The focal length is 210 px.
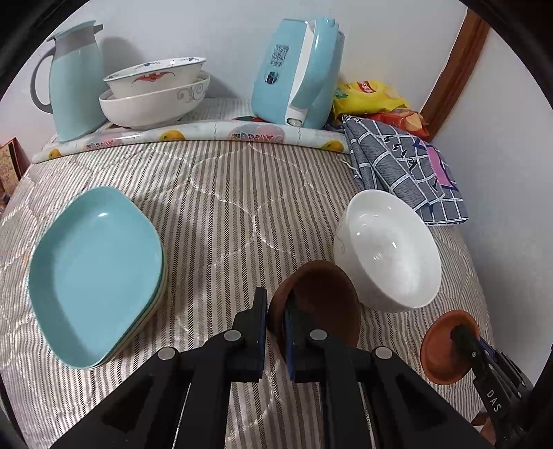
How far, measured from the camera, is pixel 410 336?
7.15 inches

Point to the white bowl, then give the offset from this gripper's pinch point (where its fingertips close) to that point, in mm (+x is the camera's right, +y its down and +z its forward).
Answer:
(387, 249), offset (125, -25, 78)

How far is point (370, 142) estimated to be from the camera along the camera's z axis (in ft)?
0.846

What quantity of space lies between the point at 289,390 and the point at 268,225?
15.8 cm

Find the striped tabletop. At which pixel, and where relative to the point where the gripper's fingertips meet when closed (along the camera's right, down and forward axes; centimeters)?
[221, 193], offset (-5.7, -8.7, 9.9)

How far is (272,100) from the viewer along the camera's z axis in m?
0.287

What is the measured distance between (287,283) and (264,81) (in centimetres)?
32.4

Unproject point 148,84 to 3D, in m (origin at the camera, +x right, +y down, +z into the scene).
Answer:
(-0.169, -0.211, 0.192)

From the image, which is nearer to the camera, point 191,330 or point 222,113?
point 191,330

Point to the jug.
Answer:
(74,79)

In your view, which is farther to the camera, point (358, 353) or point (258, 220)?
point (258, 220)

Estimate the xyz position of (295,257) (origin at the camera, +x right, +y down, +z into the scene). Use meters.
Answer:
(0.022, 0.016, 0.205)

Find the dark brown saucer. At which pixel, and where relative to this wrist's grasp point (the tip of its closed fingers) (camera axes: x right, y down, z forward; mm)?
[321, 304], offset (33, 8, 4)

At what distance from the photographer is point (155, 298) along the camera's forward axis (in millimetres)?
123

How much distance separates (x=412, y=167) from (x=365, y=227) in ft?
0.671

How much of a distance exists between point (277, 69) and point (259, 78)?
1.76 inches

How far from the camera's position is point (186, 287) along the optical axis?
0.551 feet

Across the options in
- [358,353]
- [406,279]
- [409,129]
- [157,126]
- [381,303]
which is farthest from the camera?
[409,129]

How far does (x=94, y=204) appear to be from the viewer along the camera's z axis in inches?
5.96

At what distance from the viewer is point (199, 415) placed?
0.134 feet

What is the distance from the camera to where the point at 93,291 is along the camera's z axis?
0.439 feet
